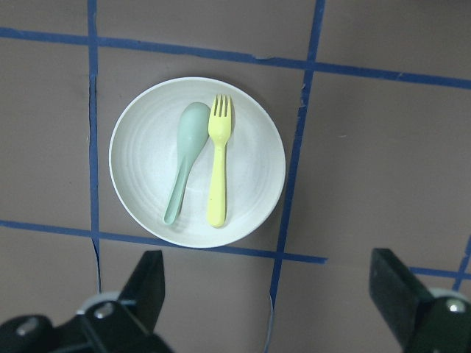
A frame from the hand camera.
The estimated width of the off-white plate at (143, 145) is 20.1 cm.
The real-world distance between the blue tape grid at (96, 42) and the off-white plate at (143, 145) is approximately 12.2 cm.
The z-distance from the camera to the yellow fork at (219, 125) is 38.0 cm.
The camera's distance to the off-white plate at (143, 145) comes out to 40.4 cm.
